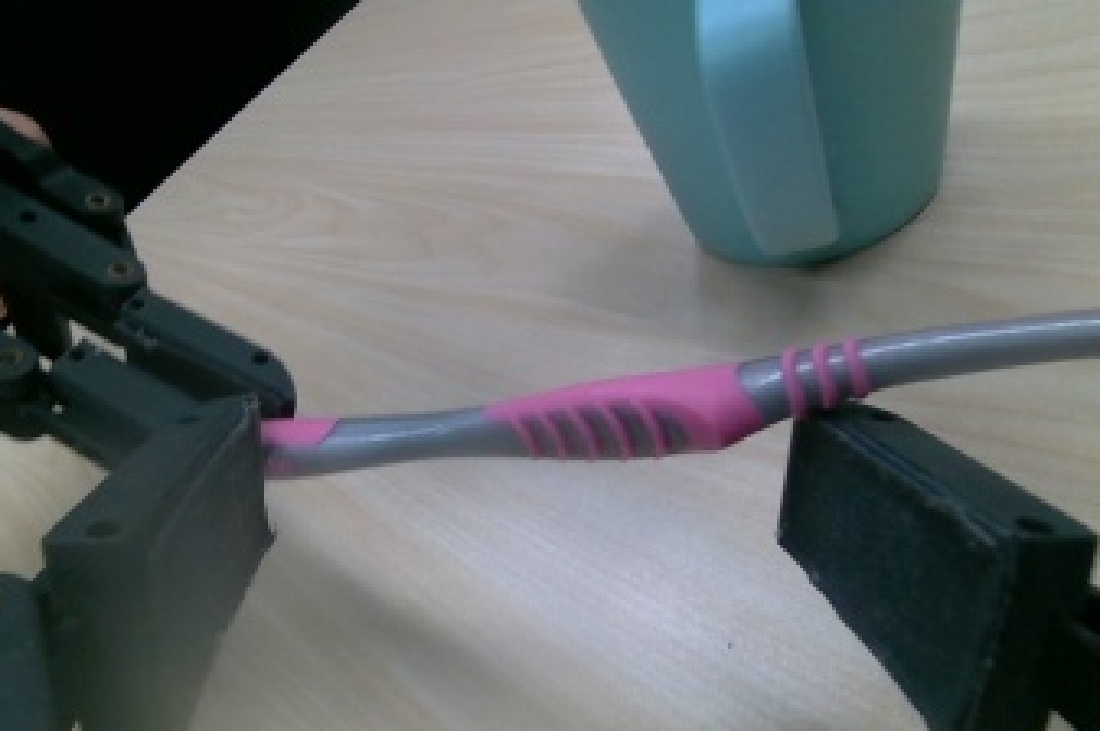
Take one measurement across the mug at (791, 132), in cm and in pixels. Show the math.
Actual size ≈ 7.3 cm
Endpoints: (641, 132), (944, 132)
Size in the image = 944 - 641 = 303 px
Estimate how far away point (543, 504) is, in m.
0.188
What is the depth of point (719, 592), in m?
0.151
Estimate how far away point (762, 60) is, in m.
0.123
